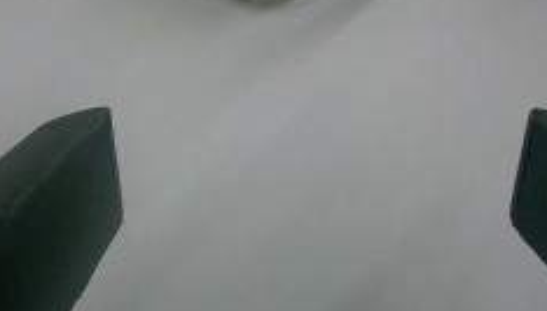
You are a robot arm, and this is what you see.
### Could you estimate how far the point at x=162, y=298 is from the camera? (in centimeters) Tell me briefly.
Along the camera's viewing axis, the point at x=162, y=298 is 15 cm out.

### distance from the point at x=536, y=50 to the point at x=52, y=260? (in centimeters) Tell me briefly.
Taking depth into account, the point at x=536, y=50 and the point at x=52, y=260 are 19 cm apart.

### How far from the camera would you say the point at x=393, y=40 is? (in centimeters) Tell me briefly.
From where the picture was taken, the point at x=393, y=40 is about 21 cm away.

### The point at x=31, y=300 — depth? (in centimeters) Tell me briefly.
From where the picture was taken, the point at x=31, y=300 is about 7 cm away.

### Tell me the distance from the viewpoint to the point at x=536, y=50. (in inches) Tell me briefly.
Relative to the camera, the point at x=536, y=50 sits at a depth of 8 in.

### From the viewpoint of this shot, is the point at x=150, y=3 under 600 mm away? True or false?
True.

